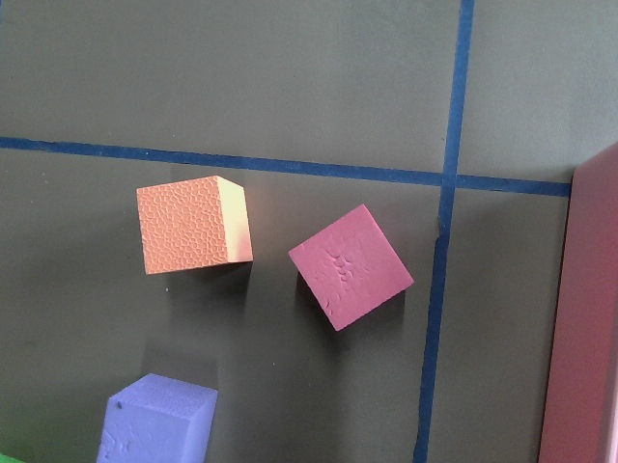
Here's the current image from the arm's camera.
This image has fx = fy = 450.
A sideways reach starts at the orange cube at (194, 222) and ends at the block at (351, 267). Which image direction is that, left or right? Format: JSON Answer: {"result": "right"}
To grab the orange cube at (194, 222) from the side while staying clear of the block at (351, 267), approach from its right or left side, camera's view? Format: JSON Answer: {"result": "left"}
